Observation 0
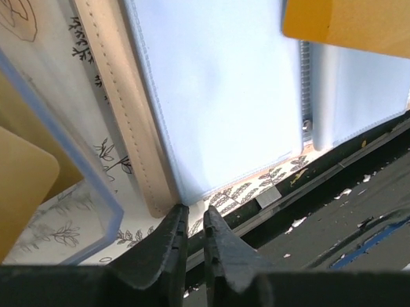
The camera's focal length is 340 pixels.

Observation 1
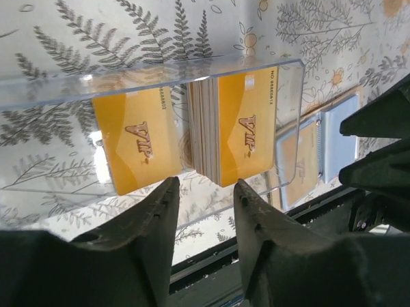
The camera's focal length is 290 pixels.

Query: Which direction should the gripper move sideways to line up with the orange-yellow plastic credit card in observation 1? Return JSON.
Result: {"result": "left"}
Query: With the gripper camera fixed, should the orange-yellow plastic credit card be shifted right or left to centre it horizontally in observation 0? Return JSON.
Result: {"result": "left"}
